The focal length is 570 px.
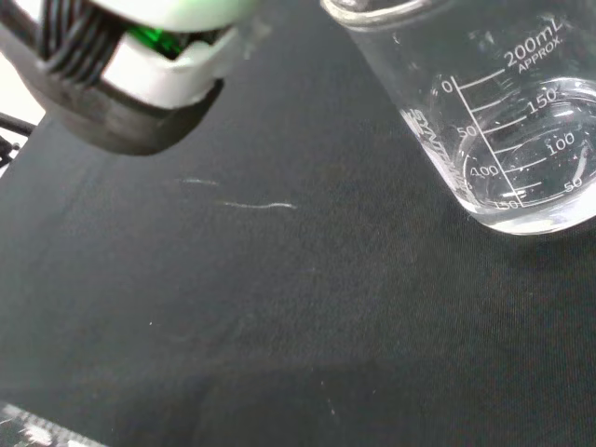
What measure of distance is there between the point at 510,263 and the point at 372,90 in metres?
0.151

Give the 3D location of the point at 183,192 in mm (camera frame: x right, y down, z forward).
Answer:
(-77, -21, 376)

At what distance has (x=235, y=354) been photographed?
0.251 metres

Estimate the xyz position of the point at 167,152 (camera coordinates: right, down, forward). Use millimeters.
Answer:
(-101, -55, 434)

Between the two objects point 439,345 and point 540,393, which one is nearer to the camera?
point 540,393

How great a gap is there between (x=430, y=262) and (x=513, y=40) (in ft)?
0.308

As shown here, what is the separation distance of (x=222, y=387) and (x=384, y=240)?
0.306 ft

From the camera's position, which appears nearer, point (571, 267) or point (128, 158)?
point (571, 267)

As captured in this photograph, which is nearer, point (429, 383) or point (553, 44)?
point (553, 44)

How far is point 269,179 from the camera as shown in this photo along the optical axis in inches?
12.73

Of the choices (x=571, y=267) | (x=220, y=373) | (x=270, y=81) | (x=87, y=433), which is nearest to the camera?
(x=571, y=267)

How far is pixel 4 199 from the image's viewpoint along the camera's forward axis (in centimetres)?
61.4

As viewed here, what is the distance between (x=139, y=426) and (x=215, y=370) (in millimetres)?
45

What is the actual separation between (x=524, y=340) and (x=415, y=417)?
0.138ft

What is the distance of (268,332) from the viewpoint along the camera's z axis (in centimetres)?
24.7

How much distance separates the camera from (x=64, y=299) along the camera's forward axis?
38.3 cm

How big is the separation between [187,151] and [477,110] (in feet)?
0.930

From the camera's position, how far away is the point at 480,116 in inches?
6.48

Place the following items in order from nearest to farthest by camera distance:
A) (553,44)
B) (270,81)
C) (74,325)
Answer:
(553,44), (74,325), (270,81)

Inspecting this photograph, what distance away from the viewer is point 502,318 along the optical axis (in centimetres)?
18.6

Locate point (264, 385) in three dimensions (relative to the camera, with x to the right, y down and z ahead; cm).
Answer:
(-1.5, 6.5, 23.0)

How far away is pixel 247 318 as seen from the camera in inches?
10.27

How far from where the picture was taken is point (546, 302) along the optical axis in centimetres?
18.1
